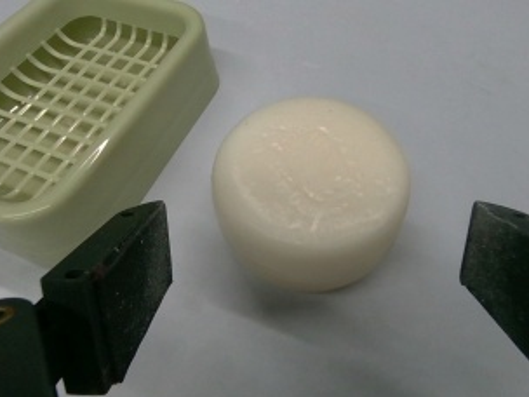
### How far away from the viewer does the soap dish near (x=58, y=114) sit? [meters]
It's about 0.159 m away.

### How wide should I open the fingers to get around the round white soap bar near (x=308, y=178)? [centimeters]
Maybe 6.4 cm.

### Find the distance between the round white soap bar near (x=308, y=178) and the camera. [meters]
Looks like 0.117 m.

